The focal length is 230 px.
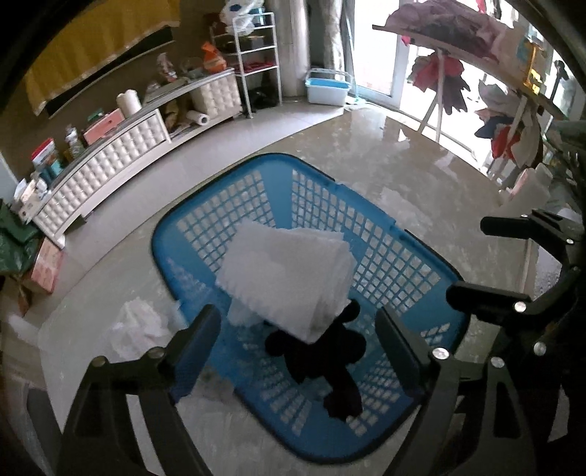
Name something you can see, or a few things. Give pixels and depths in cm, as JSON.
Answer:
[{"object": "blue plastic laundry basket", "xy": [385, 256], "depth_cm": 19.4}, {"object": "crumpled white cloth", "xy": [135, 329], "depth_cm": 22.9}, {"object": "black garment", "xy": [322, 358], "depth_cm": 15.9}, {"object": "folded white cloth", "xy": [289, 274], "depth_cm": 18.1}]

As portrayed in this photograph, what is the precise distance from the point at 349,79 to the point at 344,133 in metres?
1.419

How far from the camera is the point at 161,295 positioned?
0.933 feet

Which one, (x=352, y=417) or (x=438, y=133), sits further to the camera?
(x=438, y=133)

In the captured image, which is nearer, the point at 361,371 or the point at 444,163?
the point at 361,371

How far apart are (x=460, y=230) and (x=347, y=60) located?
1769mm

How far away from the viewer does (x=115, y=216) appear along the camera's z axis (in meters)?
0.970

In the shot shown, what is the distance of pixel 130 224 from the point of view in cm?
93.1

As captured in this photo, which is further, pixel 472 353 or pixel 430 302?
pixel 472 353

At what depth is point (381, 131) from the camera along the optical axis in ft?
1.619

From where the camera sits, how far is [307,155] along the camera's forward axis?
0.437 metres

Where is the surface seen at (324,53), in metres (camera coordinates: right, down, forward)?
(0.229, -1.509, 1.279)

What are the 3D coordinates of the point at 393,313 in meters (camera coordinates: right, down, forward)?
(0.048, 0.033, 0.098)

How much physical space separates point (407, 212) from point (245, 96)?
1446mm

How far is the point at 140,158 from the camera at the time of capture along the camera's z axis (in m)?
1.071

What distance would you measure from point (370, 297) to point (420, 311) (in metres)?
0.074

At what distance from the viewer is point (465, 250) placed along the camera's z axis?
11.64 inches

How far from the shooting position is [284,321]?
163mm
